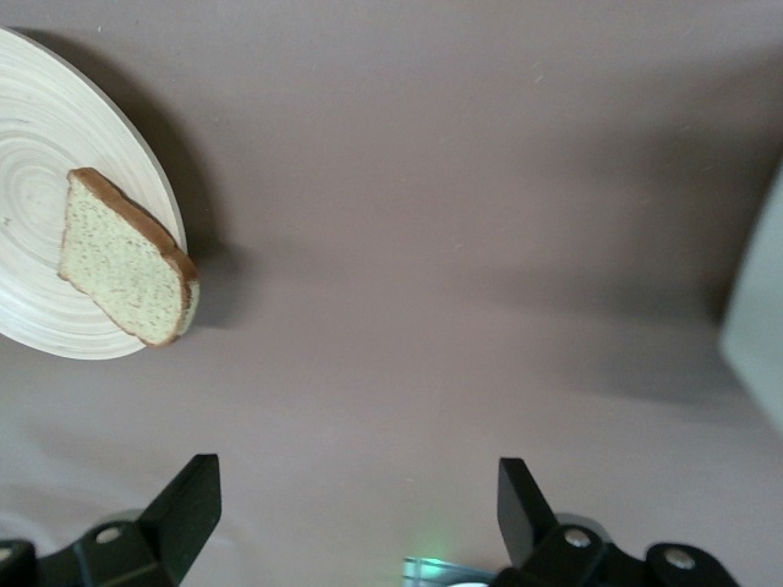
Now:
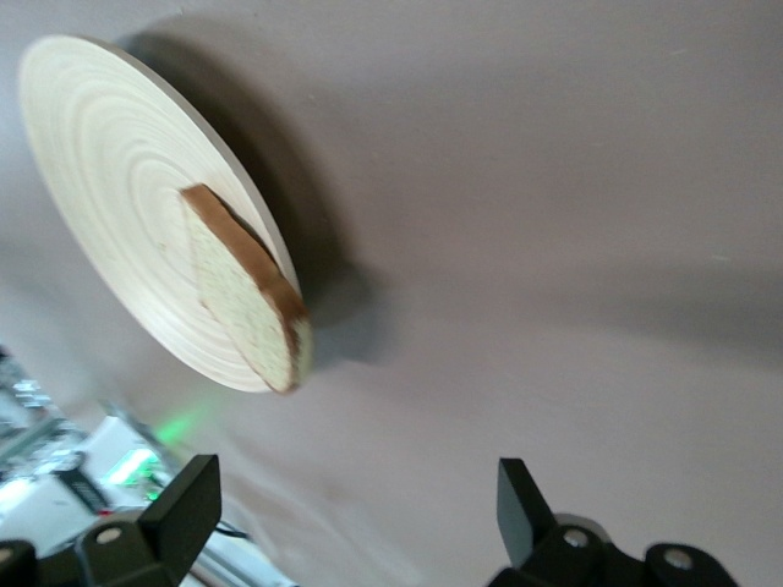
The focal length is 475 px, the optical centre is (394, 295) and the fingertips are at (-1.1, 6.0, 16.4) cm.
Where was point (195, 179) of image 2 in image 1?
[81, 162]
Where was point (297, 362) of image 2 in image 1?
[186, 315]
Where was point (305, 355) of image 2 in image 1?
[192, 310]
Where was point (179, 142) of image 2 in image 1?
[76, 130]
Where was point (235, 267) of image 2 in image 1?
[133, 237]
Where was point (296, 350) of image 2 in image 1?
[188, 304]
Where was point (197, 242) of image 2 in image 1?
[78, 217]
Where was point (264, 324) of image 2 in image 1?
[158, 285]
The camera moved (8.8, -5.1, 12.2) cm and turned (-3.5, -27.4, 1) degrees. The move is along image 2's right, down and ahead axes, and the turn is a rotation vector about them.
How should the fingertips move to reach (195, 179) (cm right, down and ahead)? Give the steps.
Match in image 1: (81, 162)
Lens distortion: small
Without the rotation = (81, 162) rotated by (3.5, 27.4, -1) degrees = (340, 157)
Disparity in x = 340 − 195 = 145 px
Pixels from centre = 340 − 394 = -54 px
Depth = (focal length × move right − pixels from centre × move ahead) ÷ disparity = (475 × 8.8 − (-54) × 12.2) ÷ 145 = (4180 − (-658.8)) ÷ 145 = 4838.8 ÷ 145 = 33.4 cm
Right of the camera ≈ -14.1 cm
Down from the camera ≈ -8.3 cm
From the fingertips = (right, down, depth) − fingertips = (-14.1, -8.3, 33.4) − (-1.1, 6.0, 16.4) = (-13.0, -14.3, 17.0) cm
Would closing now pinch that exact spot? no
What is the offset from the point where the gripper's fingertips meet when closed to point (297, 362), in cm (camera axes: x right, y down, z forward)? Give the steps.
Match in image 1: (186, 315)
Lens distortion: small
Without the rotation = (186, 315) rotated by (3.5, 27.4, -1) degrees = (425, 286)
Disparity in x = 425 − 297 = 128 px
Pixels from centre = 425 − 394 = 31 px
Depth = (focal length × move right − pixels from centre × move ahead) ÷ disparity = (475 × 8.8 − 31 × 12.2) ÷ 128 = (4180 − 378.2) ÷ 128 = 3801.8 ÷ 128 = 29.7 cm
Right of the camera = (x − centre x) × depth ÷ focal length = (297 − 394) × 29.7 ÷ 475 = -6.1 cm
Down from the camera = (y − centre y) × depth ÷ focal length = (362 − 295) × 29.7 ÷ 475 = 4.2 cm
From the fingertips = (right, down, depth) − fingertips = (-6.1, 4.2, 29.7) − (-1.1, 6.0, 16.4) = (-5.0, -1.8, 13.3) cm
Would closing now pinch that exact spot? no
